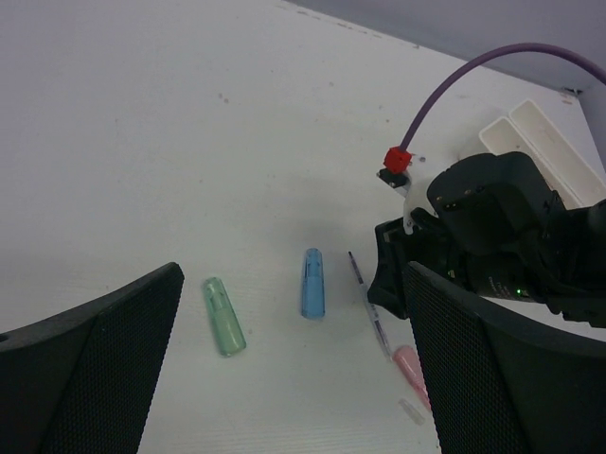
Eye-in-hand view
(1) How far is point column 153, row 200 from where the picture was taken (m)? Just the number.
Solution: 0.421
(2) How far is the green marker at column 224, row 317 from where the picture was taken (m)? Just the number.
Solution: 0.389
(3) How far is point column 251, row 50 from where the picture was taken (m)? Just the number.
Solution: 0.558
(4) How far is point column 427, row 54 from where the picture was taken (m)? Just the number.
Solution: 0.710
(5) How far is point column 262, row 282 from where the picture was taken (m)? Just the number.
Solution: 0.430
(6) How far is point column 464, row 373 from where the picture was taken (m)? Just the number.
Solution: 0.096
